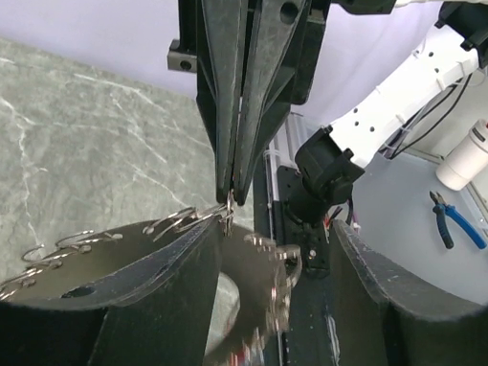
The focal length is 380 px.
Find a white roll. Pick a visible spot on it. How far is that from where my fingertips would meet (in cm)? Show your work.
Where the fingertips would meet: pixel (274, 226), depth ≈ 14.9 cm
White roll: pixel (483, 143), depth ≈ 80.2 cm
Ahead = object depth - fingertip depth = 80.2 - 14.9 = 65.3 cm
Right of the fingertips ≈ 42.4 cm
Down from the fingertips ≈ -10.0 cm
Distance = √(ahead² + right² + down²) = √(65.3² + 42.4² + (-10.0)²) = 78.5 cm
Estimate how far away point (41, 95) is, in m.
0.547
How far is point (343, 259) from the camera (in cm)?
11.2
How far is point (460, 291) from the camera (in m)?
0.641
